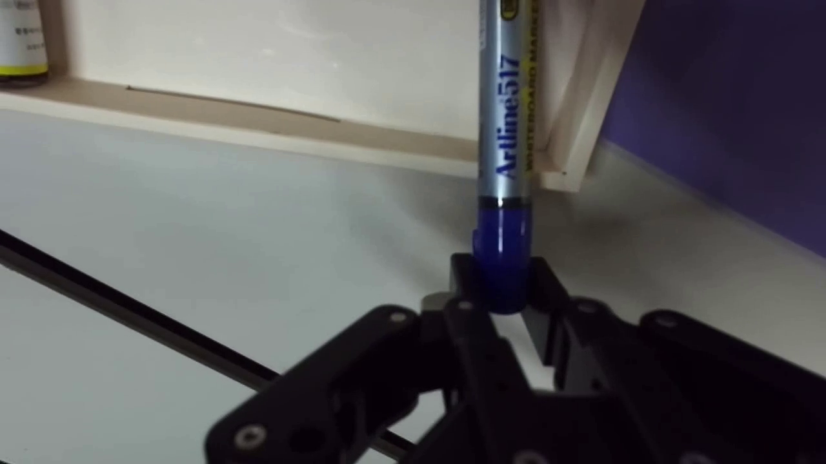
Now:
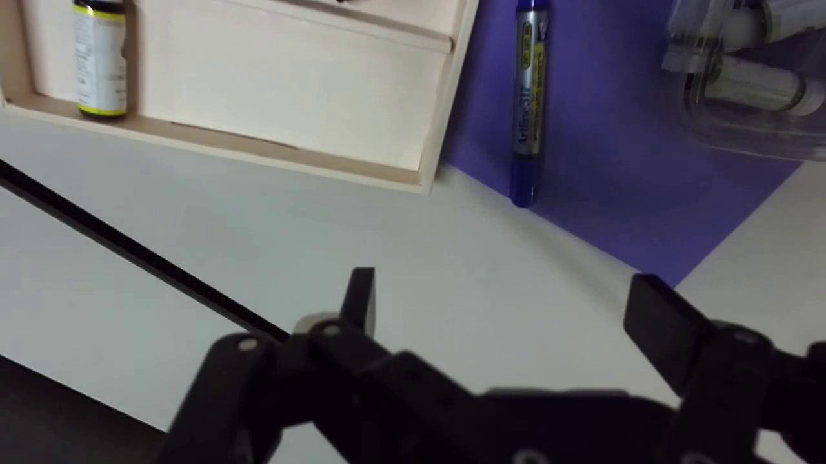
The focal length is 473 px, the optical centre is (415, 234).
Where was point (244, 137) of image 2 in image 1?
[249, 106]
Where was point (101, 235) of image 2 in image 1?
[49, 275]
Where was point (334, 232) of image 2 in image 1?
[401, 256]
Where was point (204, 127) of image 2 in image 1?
[181, 94]
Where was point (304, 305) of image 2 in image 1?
hidden
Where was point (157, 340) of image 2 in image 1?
[150, 416]
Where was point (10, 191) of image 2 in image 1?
out of view
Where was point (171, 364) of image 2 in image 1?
[173, 446]
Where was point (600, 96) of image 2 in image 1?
out of view
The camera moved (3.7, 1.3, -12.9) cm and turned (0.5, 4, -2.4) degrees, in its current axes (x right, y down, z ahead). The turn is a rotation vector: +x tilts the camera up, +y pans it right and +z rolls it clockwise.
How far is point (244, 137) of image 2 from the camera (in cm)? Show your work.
Match in image 1: (249, 106)
Lens distortion: small
Corrected for the turn = (249, 106) rotated by (-0.5, -4, 2.4) degrees = (217, 99)
Disparity in y = 99 - 137 = -38 px
Pixels from centre = 99 - 234 = -135 px
Depth = (focal length * move down - pixels from centre * move ahead) / disparity = (473 * 1.3 - (-135) * (-12.9)) / (-38) = (614.9 - 1741.5) / (-38) = -1126.6 / (-38) = 29.6 cm
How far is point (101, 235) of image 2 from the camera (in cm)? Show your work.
Match in image 1: (49, 275)
Lens distortion: small
Corrected for the turn = (49, 275) rotated by (-0.5, -4, 2.4) degrees = (-9, 265)
Disparity in x = -9 - 101 = -110 px
Pixels from centre = -9 - 415 = -424 px
Depth = (focal length * move right - pixels from centre * move ahead) / disparity = (473 * 3.7 - (-424) * (-12.9)) / (-110) = (1750.1 - 5469.6) / (-110) = -3719.5 / (-110) = 33.8 cm
